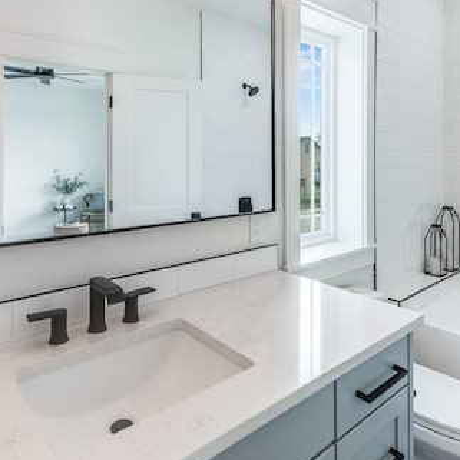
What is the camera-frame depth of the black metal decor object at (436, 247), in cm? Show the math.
Edge pixels: (435, 223), (435, 276)
Actual size parallel to the image plane ~ 35.4 cm
Size in the image = 276 - 223 = 53 px
Focal length ~ 370 px
Distance = focal length * actual size / size in the image = 370 * 35.4 / 53 = 247.1 cm
